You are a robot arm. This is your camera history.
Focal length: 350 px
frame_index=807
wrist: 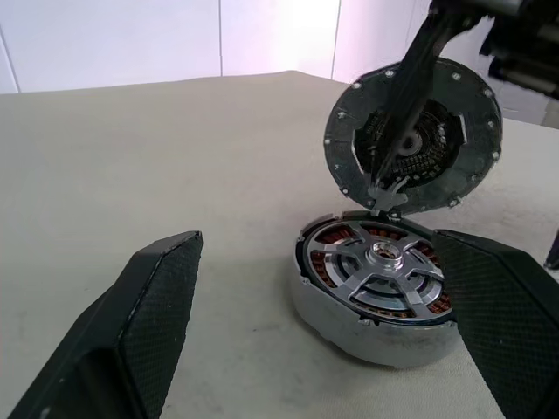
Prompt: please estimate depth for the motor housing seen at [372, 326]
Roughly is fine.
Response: It's about 15 centimetres away.

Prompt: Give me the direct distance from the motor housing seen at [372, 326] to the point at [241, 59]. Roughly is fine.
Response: Estimated: 78 centimetres.

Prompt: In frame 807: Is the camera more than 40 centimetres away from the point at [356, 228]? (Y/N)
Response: N

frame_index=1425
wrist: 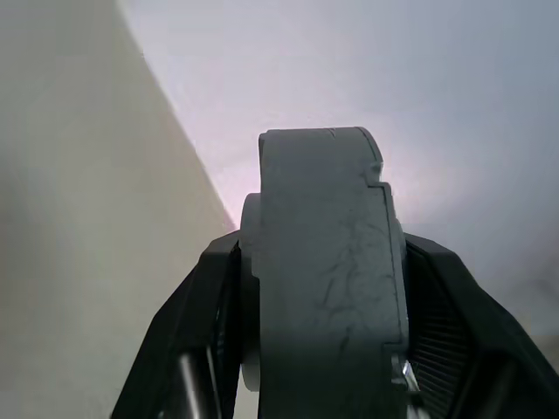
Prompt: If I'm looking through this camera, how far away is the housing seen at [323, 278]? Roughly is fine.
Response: Depth: 7 centimetres.

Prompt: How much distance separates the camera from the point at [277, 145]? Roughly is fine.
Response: 9 centimetres.

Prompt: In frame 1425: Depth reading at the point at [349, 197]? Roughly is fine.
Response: Maybe 8 centimetres.

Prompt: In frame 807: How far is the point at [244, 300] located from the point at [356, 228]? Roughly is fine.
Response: Around 8 centimetres.

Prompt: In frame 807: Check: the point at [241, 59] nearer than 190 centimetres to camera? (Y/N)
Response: Y

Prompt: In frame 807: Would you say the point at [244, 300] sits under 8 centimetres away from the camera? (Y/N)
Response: N

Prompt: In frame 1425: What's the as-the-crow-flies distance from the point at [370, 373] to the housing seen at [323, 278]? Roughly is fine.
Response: I'd say 2 centimetres.

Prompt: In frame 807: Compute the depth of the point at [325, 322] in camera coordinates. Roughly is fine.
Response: Roughly 16 centimetres from the viewpoint.

